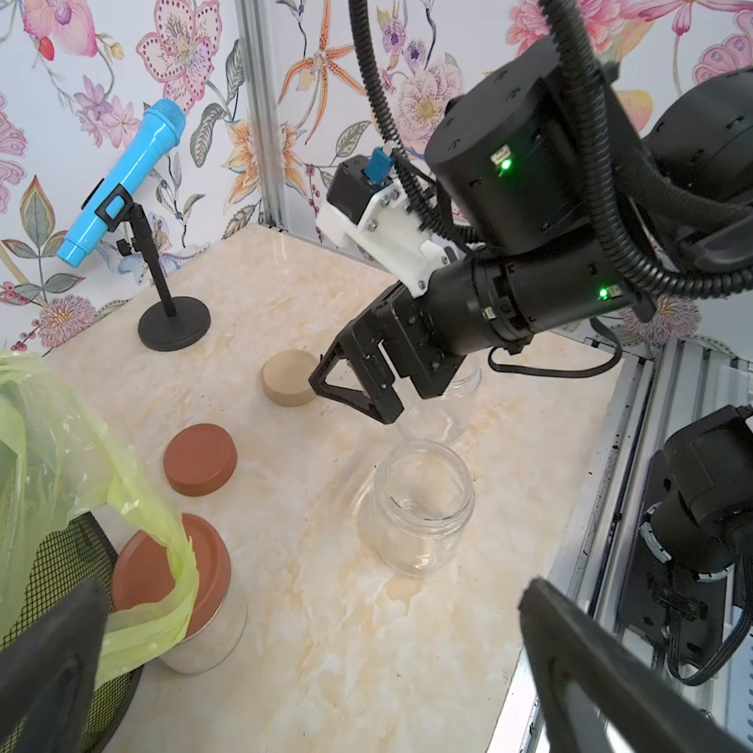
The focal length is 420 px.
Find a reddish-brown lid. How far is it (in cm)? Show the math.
Pixel: (201, 453)
Edges: (166, 476), (233, 443)
Apparent span = √((233 - 166)² + (476 - 443)²) = 75 px
True span ≈ 8.1 cm
Distance from the camera = focal length × true span / apparent span = 420 × 8.1 / 75 = 45.4 cm
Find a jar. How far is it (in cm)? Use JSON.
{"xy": [142, 584], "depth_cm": 30.3}
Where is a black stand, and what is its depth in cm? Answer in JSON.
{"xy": [176, 320], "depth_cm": 66.1}
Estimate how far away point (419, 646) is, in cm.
36.7
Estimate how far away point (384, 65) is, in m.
0.635
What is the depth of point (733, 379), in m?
0.542
